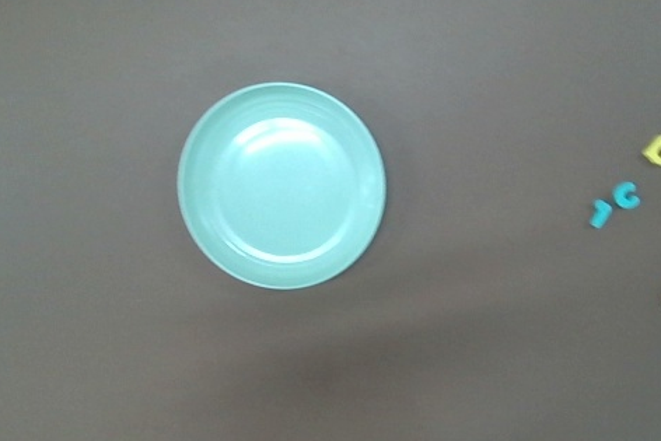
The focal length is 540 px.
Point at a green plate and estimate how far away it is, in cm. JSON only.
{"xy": [280, 182], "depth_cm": 53.9}
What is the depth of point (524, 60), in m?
0.520
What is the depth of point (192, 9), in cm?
51.5
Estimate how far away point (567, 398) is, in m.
0.583
